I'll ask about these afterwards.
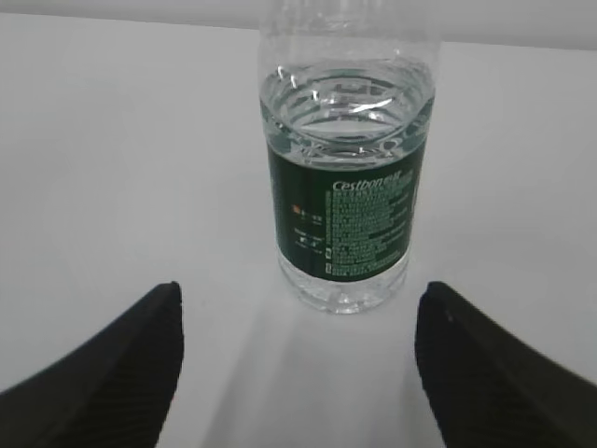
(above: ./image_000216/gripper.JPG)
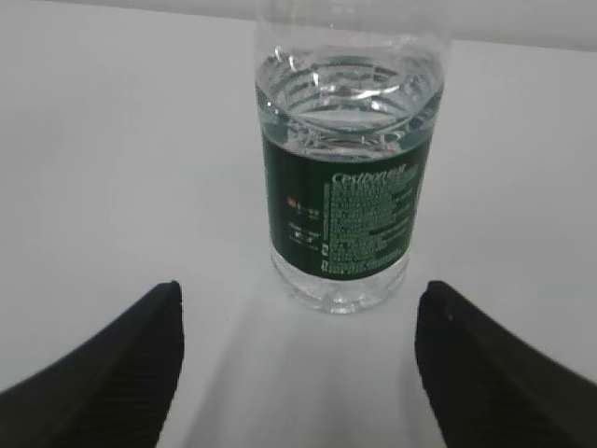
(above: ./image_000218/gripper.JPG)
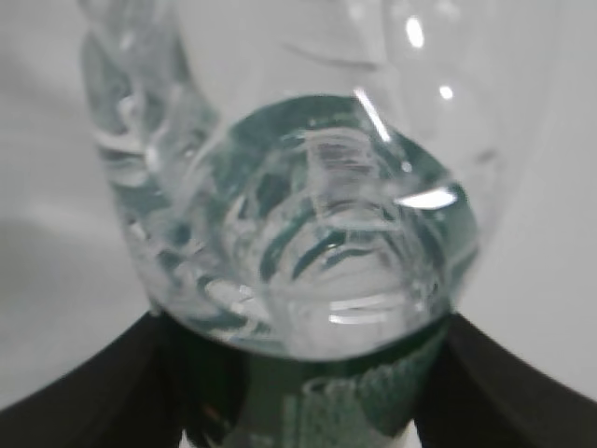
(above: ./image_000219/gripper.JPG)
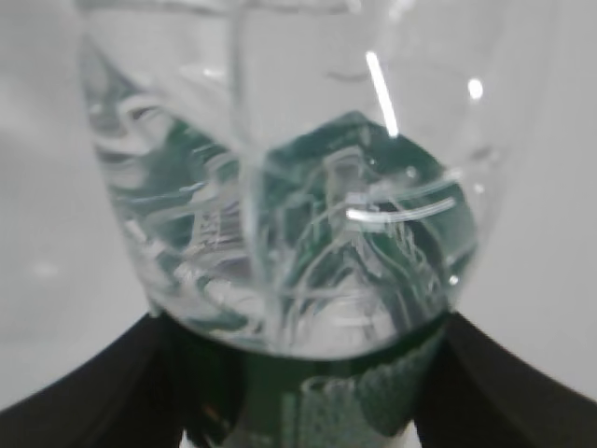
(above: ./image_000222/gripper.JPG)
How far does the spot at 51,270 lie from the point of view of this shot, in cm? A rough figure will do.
Approximately 19 centimetres
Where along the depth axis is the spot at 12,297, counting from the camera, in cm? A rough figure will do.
Approximately 18 centimetres
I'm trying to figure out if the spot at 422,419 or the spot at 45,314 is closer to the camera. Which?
The spot at 422,419
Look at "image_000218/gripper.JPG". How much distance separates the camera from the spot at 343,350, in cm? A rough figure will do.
Approximately 18 centimetres
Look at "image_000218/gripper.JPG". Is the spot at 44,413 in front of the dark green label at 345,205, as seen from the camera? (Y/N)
Y
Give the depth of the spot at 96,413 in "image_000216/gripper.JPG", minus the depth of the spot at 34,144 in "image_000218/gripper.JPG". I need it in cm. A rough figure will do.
-22 centimetres
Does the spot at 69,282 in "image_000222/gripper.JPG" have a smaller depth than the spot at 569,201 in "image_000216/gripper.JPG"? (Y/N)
Y
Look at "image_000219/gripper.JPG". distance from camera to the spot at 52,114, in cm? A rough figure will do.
Approximately 16 centimetres
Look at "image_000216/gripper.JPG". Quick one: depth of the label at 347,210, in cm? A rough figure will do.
Approximately 16 centimetres
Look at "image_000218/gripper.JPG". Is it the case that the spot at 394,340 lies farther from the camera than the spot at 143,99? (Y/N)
N
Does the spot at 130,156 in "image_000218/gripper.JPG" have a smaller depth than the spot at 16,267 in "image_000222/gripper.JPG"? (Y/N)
N
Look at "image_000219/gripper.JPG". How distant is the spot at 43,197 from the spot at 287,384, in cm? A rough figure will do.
Approximately 13 centimetres
